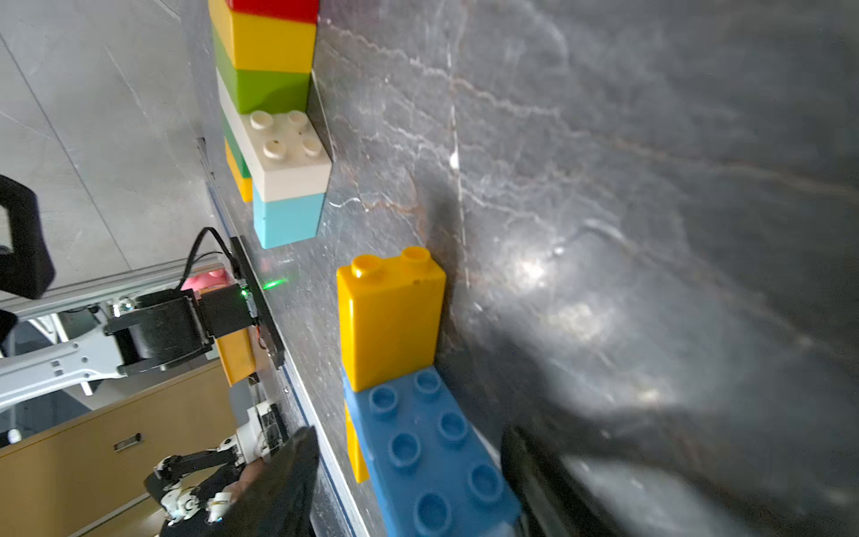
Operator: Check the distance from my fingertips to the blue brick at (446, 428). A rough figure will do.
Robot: 11 millimeters from the fingertips.
